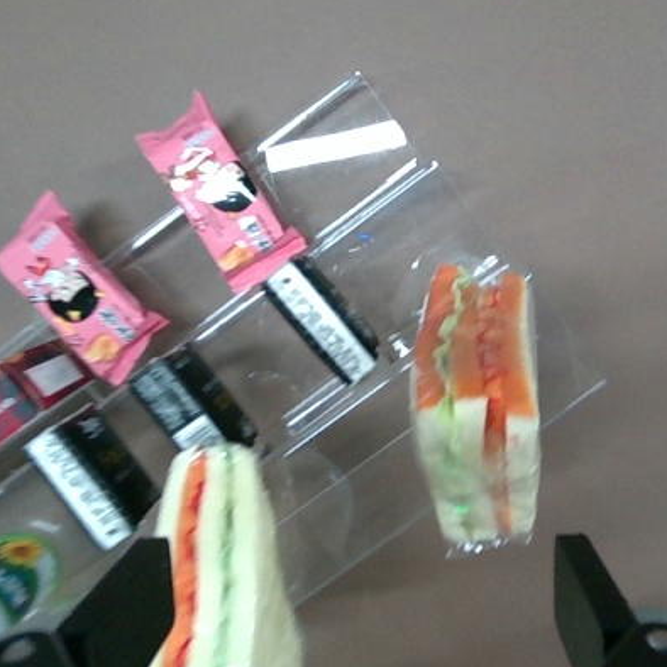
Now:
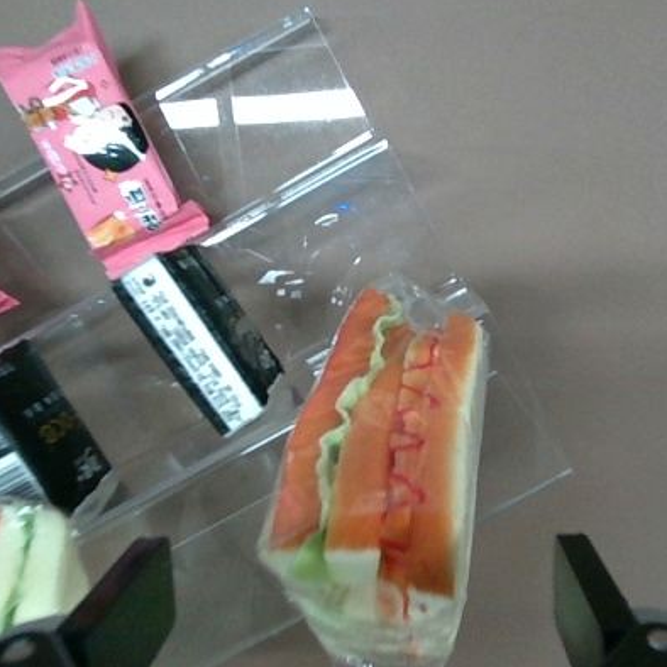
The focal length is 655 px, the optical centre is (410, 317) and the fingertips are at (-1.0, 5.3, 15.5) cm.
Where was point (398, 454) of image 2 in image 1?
[485, 354]
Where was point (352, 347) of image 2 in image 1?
[441, 302]
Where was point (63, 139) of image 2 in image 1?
[195, 193]
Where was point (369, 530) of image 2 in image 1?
[478, 389]
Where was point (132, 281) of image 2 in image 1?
[274, 282]
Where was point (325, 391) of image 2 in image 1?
[429, 328]
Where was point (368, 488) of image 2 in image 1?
[471, 372]
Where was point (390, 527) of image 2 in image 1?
[489, 389]
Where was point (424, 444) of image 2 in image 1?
[501, 347]
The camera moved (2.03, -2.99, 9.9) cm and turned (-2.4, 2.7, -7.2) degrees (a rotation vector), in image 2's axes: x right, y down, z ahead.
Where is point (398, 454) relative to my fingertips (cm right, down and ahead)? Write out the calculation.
Same point in image 1: (485, 354)
Lens distortion: small
Without the rotation = (485, 354) rotated by (2.4, -2.7, 7.2) degrees = (450, 334)
Shift in y = 334 - 454 = -120 px
Pixels from centre = 334 - 317 = 17 px
Depth = (focal length · move down - pixels from centre · move ahead) / shift = (655 · (-2.99) - 17 · 9.9) / (-120) = (-1958.45 - 168.3) / (-120) = -2126.75 / (-120) = 17.7 cm
Right of the camera = (x - centre x) · depth / focal length = (398 - 410) · 17.7 / 655 = -0.3 cm
Down from the camera = (y - centre y) · depth / focal length = (454 - 317) · 17.7 / 655 = 3.7 cm
From the fingertips = (right, down, depth) - fingertips = (-0.3, 3.7, 17.7) - (-1.0, 5.3, 15.5) = (0.7, -1.6, 2.2) cm
If I closed now, would that point be between the fingertips? no
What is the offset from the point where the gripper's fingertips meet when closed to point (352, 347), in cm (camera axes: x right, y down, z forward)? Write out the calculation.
Same point in image 1: (441, 302)
Lens distortion: small
Without the rotation = (441, 302) rotated by (2.4, -2.7, 7.2) degrees = (414, 277)
Shift in y = 277 - 347 = -70 px
Pixels from centre = 277 - 317 = -40 px
Depth = (focal length · move down - pixels from centre · move ahead) / shift = (655 · (-2.99) - (-40) · 9.9) / (-70) = (-1958.45 - (-396)) / (-70) = -1562.45 / (-70) = 22.3 cm
Right of the camera = (x - centre x) · depth / focal length = (352 - 410) · 22.3 / 655 = -2.0 cm
Down from the camera = (y - centre y) · depth / focal length = (347 - 317) · 22.3 / 655 = 1.0 cm
From the fingertips = (right, down, depth) - fingertips = (-2.0, 1.0, 22.3) - (-1.0, 5.3, 15.5) = (-1.0, -4.3, 6.8) cm
If I closed now, would that point be between the fingertips? no
